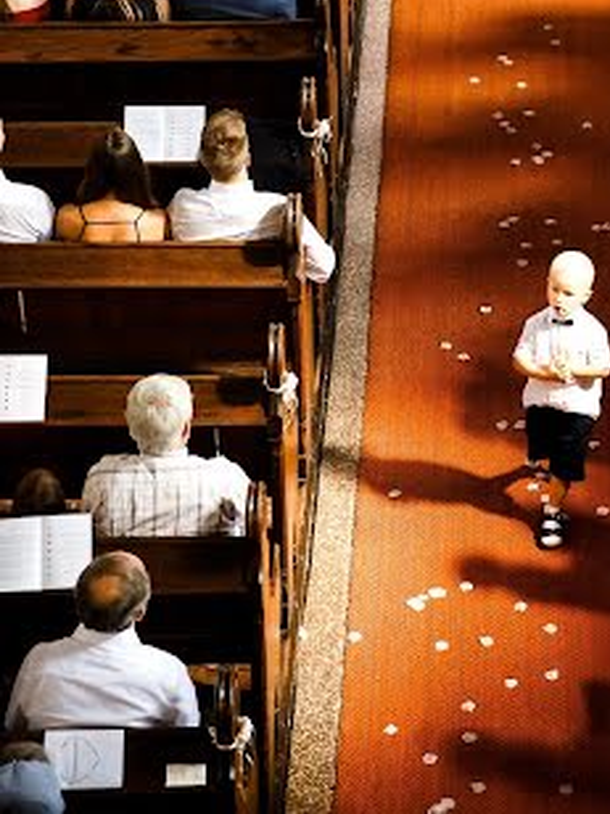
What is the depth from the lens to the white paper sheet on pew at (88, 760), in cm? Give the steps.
Edges: (45, 752), (124, 752)
True size across the line of sight ≈ 16.0 cm
Size in the image = 124 − 45 = 79 px
Focal length ≈ 3990 px
Distance = focal length × true size ÷ size in the image = 3990 × 16.0 ÷ 79 = 808.1 cm
